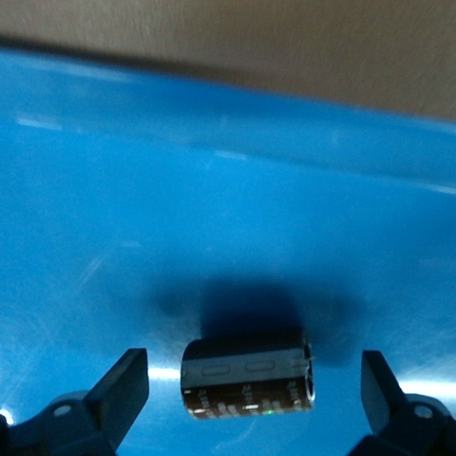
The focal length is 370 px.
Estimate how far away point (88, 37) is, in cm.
10.2
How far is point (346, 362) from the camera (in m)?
0.162
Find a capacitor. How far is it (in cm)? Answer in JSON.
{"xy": [248, 373], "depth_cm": 13.4}
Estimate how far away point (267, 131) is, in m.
0.101
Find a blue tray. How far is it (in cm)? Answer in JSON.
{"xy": [398, 237], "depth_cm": 13.0}
